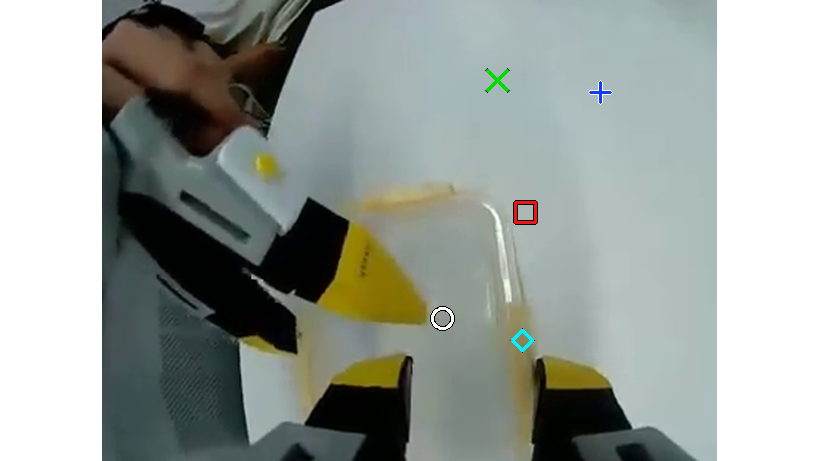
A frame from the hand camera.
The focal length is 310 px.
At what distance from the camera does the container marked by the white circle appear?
20.4 cm.
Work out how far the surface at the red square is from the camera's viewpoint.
20.3 cm.
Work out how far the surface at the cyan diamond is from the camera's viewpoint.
18.1 cm.
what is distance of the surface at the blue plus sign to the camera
20.4 cm.
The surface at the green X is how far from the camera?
24.3 cm.
